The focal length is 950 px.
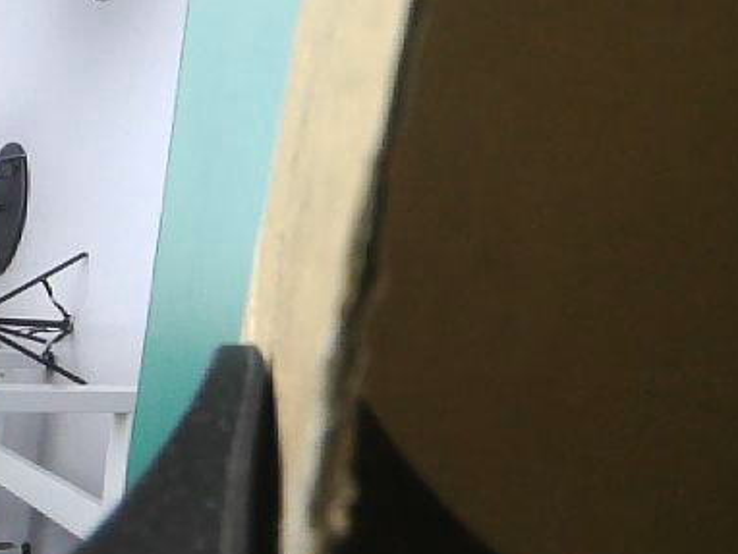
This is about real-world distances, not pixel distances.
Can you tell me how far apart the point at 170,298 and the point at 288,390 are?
48.1cm

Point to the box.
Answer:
(594, 136)

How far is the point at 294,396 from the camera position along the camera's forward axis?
0.10 meters

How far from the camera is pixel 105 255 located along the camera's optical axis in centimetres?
258.1

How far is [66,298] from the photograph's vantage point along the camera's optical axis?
9.045 ft

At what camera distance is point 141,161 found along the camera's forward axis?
96.84 inches

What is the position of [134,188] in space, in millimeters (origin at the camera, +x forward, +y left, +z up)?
(2485, 622, 233)

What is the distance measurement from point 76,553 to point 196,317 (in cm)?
47.5

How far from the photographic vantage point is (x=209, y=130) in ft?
1.81

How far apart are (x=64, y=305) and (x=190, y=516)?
111.22 inches

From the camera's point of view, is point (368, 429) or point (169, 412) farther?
point (169, 412)

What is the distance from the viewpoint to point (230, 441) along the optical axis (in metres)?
0.09

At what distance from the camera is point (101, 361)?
99.72 inches

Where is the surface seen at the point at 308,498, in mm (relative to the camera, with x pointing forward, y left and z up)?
(83, 5, -19)

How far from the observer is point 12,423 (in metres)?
2.94

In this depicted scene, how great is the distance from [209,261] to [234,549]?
1.533ft
